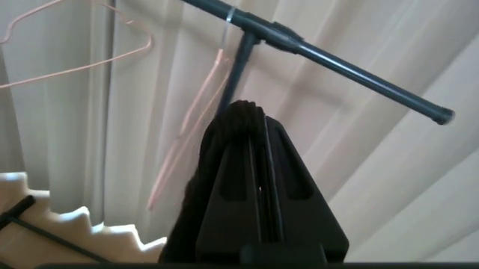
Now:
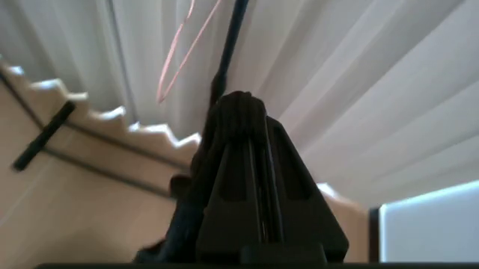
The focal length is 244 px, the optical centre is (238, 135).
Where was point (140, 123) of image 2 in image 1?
[104, 224]
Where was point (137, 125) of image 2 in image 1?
[101, 225]
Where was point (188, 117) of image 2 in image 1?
[159, 217]
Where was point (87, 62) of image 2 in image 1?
[64, 157]
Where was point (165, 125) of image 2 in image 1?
[133, 226]
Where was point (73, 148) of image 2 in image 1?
[16, 252]
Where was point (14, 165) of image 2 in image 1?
out of view
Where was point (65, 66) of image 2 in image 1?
[39, 160]
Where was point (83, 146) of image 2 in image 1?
[30, 250]
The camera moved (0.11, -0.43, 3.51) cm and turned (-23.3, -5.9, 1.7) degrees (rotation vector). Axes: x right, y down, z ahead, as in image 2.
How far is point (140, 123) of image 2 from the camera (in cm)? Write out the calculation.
Match in image 1: (104, 224)
Lens distortion: small
With the camera's turn undone = (104, 224) rotated by (23.3, 5.9, -1.7) degrees = (143, 123)
Shift in x = 143 - 140 = 3 px, too small to triangulate
Estimated depth ≈ 125.4 cm
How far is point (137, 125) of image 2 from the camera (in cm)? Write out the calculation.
Match in image 1: (101, 225)
Lens distortion: small
With the camera's turn undone = (101, 225) rotated by (23.3, 5.9, -1.7) degrees = (141, 123)
Shift in x = 141 - 137 = 4 px, too small to triangulate
Estimated depth ≈ 128.8 cm
